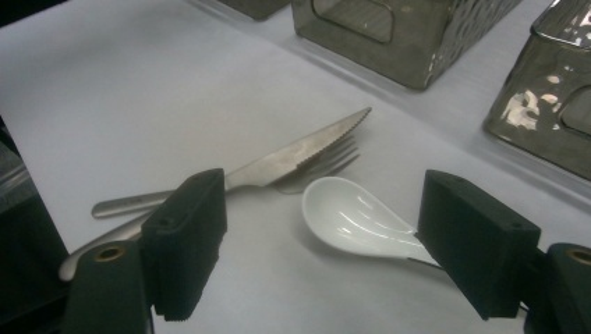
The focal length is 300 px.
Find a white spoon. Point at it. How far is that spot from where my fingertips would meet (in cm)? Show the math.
Where the fingertips would meet: at (318, 190), depth: about 11.2 cm
White spoon: at (353, 223), depth: about 17.6 cm
Ahead = object depth - fingertip depth = 17.6 - 11.2 = 6.4 cm
Right of the fingertips: about 2.5 cm
Down from the fingertips: about 2.4 cm
Distance = sqrt(ahead^2 + right^2 + down^2) = sqrt(6.4^2 + 2.5^2 + 2.4^2) = 7.3 cm
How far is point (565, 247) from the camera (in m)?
0.06
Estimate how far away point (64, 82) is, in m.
0.31
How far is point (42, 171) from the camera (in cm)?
24.5
